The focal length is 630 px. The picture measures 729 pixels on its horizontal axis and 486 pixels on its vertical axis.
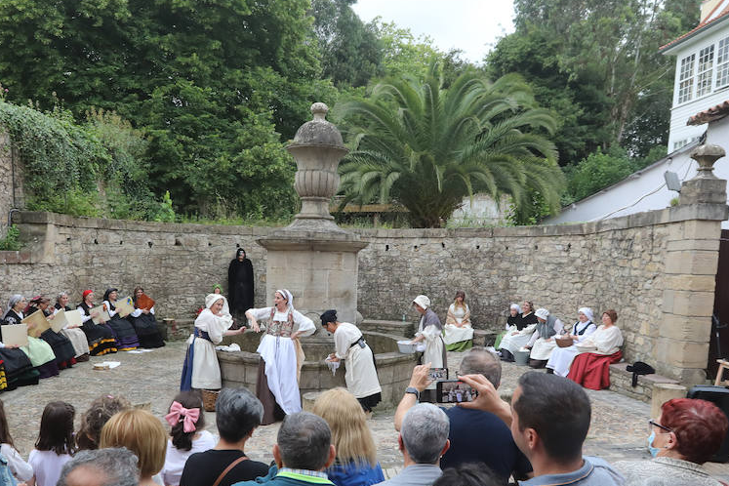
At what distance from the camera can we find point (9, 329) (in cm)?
922

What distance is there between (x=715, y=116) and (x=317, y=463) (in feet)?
43.0

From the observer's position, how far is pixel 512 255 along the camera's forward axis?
15.5 m

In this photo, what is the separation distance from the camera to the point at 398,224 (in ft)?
67.8

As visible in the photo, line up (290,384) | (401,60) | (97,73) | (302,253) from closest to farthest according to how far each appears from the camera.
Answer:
(290,384)
(302,253)
(97,73)
(401,60)

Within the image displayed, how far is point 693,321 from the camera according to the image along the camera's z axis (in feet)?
29.7

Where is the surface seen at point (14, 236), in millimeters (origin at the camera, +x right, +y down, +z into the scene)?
(-7090, -118, 12473)

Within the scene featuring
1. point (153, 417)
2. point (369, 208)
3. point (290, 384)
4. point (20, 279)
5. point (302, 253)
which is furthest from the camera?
point (369, 208)

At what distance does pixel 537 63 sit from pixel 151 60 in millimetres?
16019

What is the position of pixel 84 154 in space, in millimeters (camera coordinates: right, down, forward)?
(-6627, -2046, 14911)

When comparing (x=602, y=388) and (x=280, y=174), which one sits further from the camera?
(x=280, y=174)

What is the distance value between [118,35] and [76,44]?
1.15 metres

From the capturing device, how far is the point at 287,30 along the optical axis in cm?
1965

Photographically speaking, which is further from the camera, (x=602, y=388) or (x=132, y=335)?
(x=132, y=335)

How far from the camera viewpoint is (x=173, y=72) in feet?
59.3

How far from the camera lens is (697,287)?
907cm

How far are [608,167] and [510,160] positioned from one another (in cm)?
725

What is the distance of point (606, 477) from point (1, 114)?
13480 millimetres

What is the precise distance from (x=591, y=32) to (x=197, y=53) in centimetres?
1845

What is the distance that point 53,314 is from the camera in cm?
1107

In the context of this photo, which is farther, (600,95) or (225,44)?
(600,95)

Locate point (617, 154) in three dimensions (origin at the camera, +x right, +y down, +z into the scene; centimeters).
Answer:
(954, -322, 2554)

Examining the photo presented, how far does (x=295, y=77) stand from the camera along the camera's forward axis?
20.5 meters
